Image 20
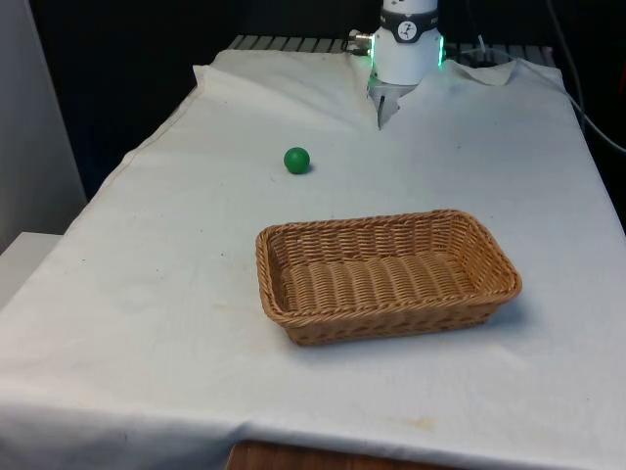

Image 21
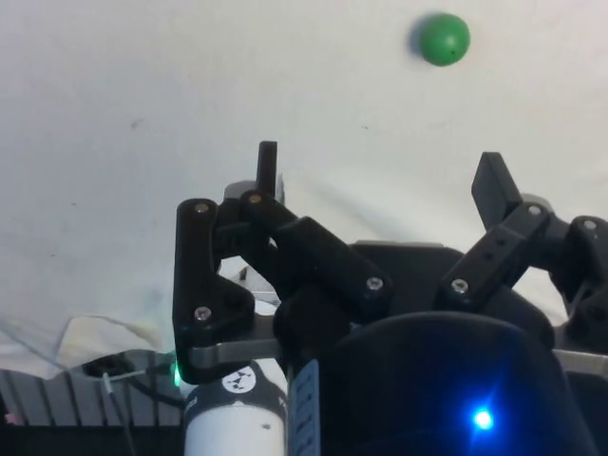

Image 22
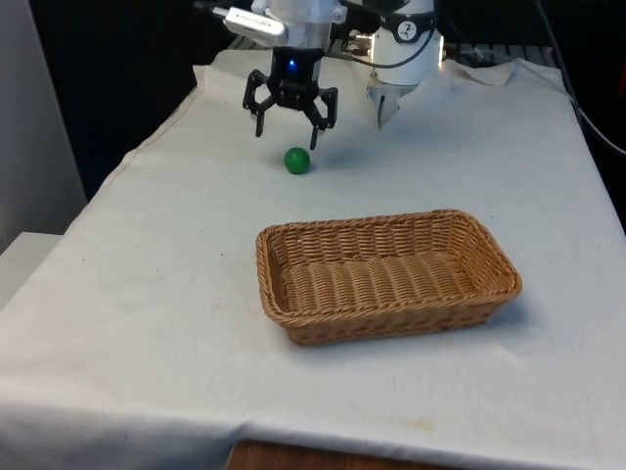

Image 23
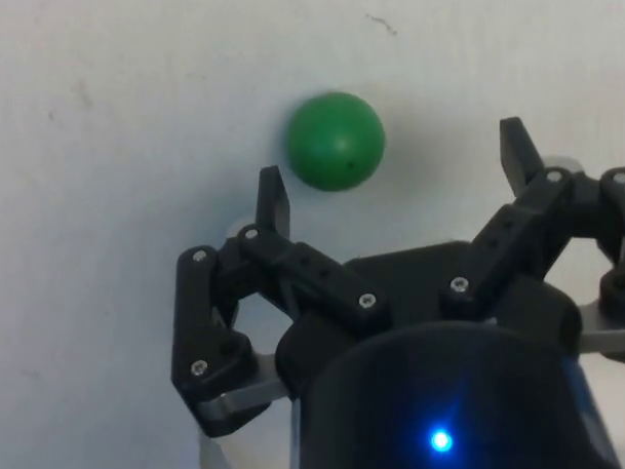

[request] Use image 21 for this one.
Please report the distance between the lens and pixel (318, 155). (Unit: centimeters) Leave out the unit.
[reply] 60.4
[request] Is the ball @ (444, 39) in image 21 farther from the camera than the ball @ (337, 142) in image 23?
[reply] yes
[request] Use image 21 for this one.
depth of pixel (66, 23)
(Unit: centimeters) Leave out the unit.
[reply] 49.7
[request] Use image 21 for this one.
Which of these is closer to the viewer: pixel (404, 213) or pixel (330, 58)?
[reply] pixel (330, 58)
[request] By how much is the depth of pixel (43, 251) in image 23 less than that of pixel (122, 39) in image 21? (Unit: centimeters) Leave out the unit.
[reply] 20.0
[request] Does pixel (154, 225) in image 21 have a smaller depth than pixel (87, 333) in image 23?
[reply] no
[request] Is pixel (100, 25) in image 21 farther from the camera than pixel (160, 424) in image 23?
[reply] yes
